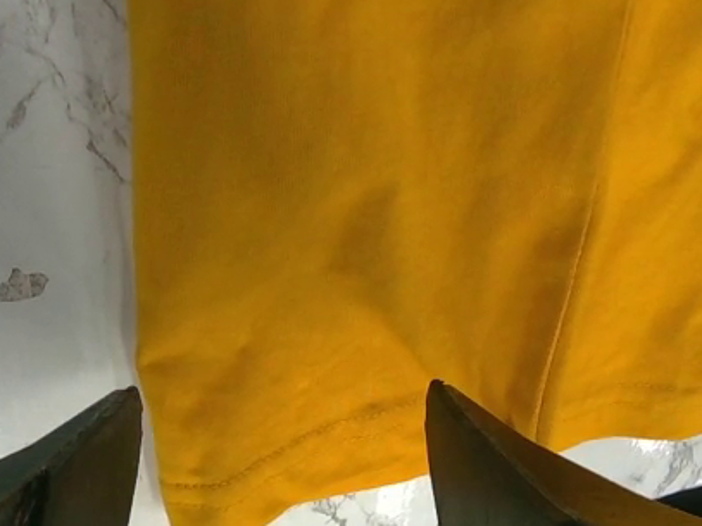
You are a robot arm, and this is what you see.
**Question:** is the point at 19,76 nearer to camera compared to the point at 111,387
a: Yes
b: No
**Answer:** a

**Question:** Please report the distance between the lens and the point at 368,345.
a: 1585 mm
b: 176 mm
c: 762 mm
d: 366 mm
**Answer:** b

**Question:** Ranking the point at 90,392 and the point at 116,128 by distance from the camera, which comes out farther?
a: the point at 90,392
b: the point at 116,128
**Answer:** a

**Question:** How much distance separates the camera from the point at 261,206?
a: 145 mm
b: 86 mm
**Answer:** a

**Question:** the depth at the point at 501,102?
a: 157 mm
b: 251 mm
**Answer:** a

**Question:** How far apart are the point at 501,102 and the point at 368,345 in real space, point to point?
a: 45 mm
b: 67 mm
**Answer:** b

